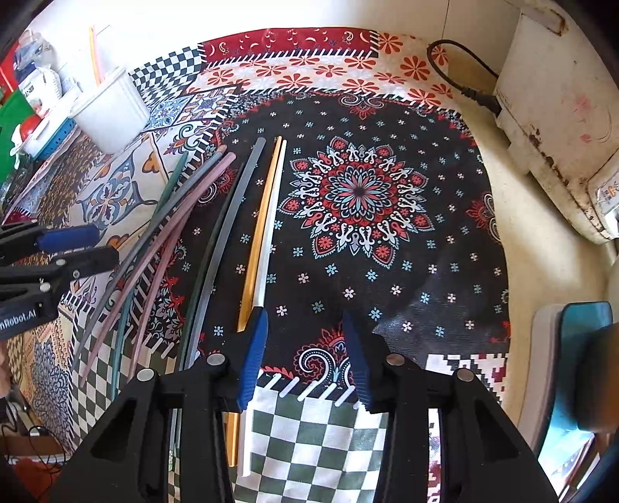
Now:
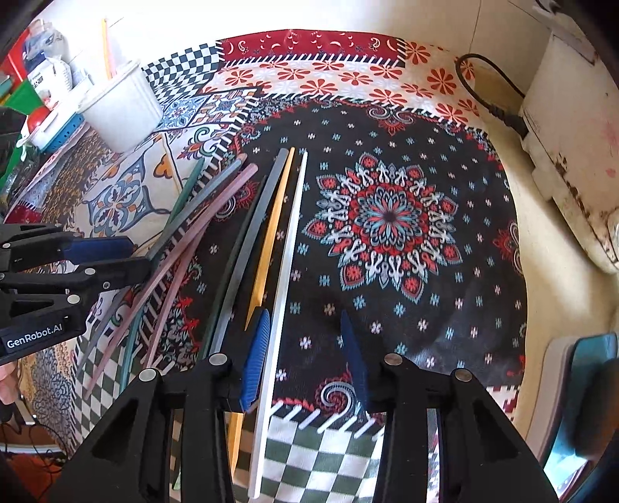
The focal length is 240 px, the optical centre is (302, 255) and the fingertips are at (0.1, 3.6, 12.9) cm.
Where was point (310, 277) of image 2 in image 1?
[285, 249]
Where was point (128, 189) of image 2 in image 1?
[119, 185]
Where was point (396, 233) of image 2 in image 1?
[366, 205]
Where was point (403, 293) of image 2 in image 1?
[374, 259]
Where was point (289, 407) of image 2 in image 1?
[269, 375]
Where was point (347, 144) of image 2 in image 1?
[319, 130]
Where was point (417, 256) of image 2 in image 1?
[387, 225]
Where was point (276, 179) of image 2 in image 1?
[253, 165]
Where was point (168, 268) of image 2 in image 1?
[155, 252]
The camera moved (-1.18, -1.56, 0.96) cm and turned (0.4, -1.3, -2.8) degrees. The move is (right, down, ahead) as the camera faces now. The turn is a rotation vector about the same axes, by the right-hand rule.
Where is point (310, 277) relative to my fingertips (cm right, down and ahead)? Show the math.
Same point in image 1: (285, 249)
Lens distortion: small
With the camera's turn undone = (285, 249) rotated by (-0.4, 1.3, 2.8) degrees = (291, 250)
Disparity in y = 250 - 277 = -27 px
Pixels from centre = 250 - 255 = -5 px
Depth = (focal length * move down - pixels from centre * move ahead) / disparity = (240 * (-1.56) - (-5) * 0.96) / (-27) = (-374.4 - (-4.8)) / (-27) = -369.6 / (-27) = 13.7 cm
Right of the camera = (x - centre x) * depth / focal length = (310 - 302) * 13.7 / 240 = 0.5 cm
Down from the camera = (y - centre y) * depth / focal length = (277 - 255) * 13.7 / 240 = 1.3 cm
Offset = (right, down, depth) - fingertips = (0.5, 1.3, 13.7) - (0.1, 3.6, 12.9) = (0.4, -2.3, 0.8) cm
Between the fingers? no
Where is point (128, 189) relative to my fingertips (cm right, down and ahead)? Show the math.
Same point in image 1: (119, 185)
Lens distortion: too large to triangulate
Depth by eye ≈ 18.3 cm
Right of the camera ≈ -17.1 cm
Down from the camera ≈ -6.6 cm
Offset = (right, down, depth) - fingertips = (-17.1, -6.6, 18.3) - (0.1, 3.6, 12.9) = (-17.2, -10.2, 5.4) cm
Between the fingers? no
